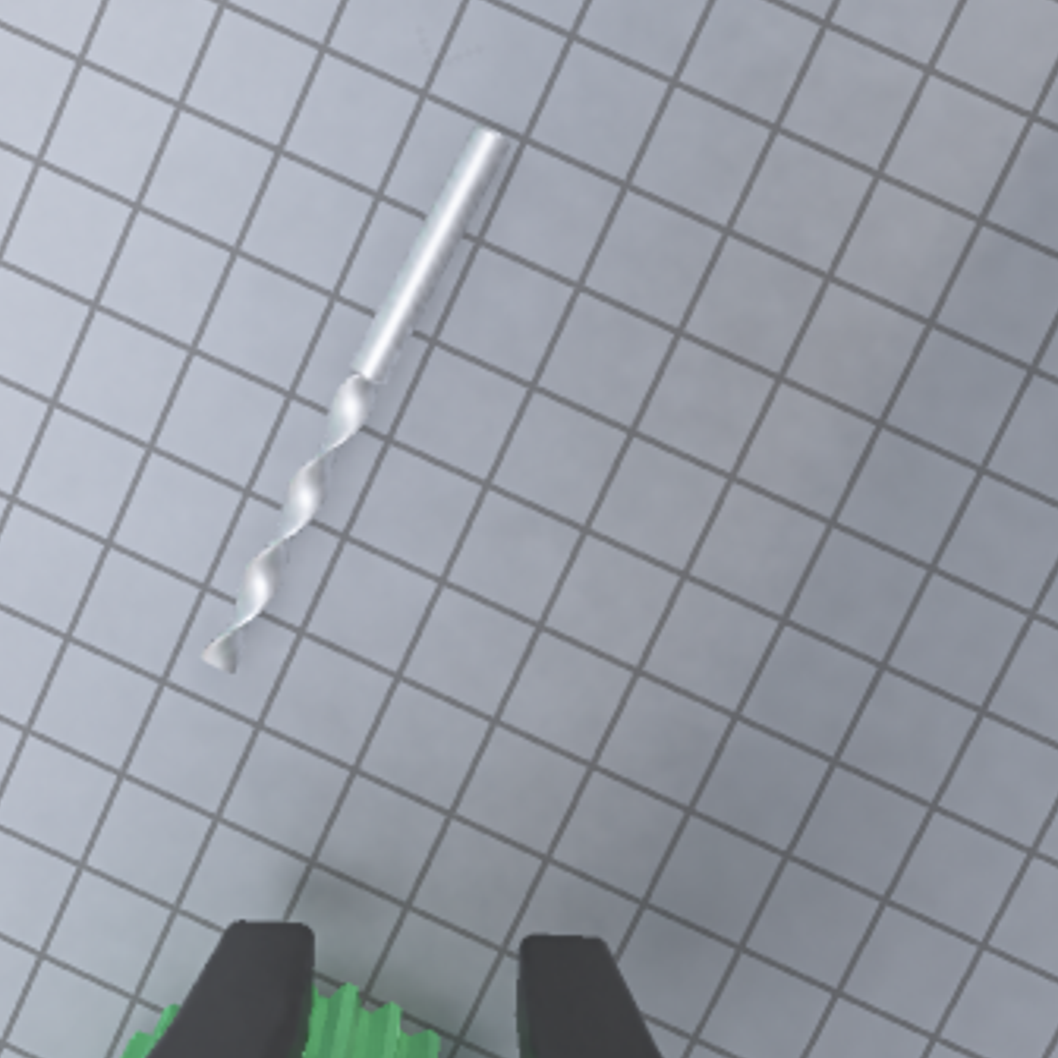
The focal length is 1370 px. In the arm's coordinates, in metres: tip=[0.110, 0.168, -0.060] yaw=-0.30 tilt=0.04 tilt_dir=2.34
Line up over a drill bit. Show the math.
Drill bit: at (366, 379)
Going straight down, the gripper lands at: (423, 900)
Error right in the image ≈ -0.008 m
Error up in the image ≈ 0.052 m
Image right, in the arm's axes = (cos(yaw), sin(yaw)) = (cos(-0.30), sin(-0.30)) = (0.955, -0.296)
Image up, in the arm's axes = (-sin(yaw), cos(yaw)) = (0.296, 0.955)
Move = error right · image right + error up · image up = -0.008 · (0.955, -0.296) + 0.052 · (0.296, 0.955) = (0.008, 0.052) m
New position = tip + move = (0.110, 0.168) + (0.008, 0.052) = (0.118, 0.220) m
Distance to move = √(0.008² + 0.052²) = 0.053 m
Lined up to begin with (within 0.02 m)? 0.053 ≥ 0.02, so no
